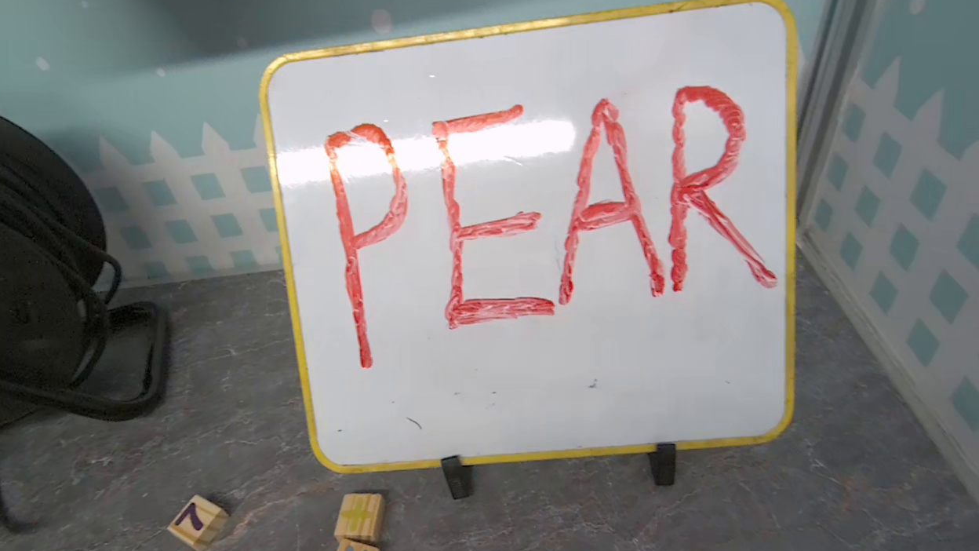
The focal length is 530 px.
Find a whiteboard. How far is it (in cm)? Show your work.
Location: (476, 359)
Edges: (286, 273), (793, 213)
Span in the image = √((793 - 286)² + (273 - 213)²) = 511 px
True span ≈ 35.3 cm
Distance from the camera = focal length × true span / span in the image = 530 × 35.3 / 511 = 36.6 cm
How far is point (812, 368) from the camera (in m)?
0.444
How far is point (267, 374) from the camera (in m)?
0.521
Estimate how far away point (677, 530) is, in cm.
36.7
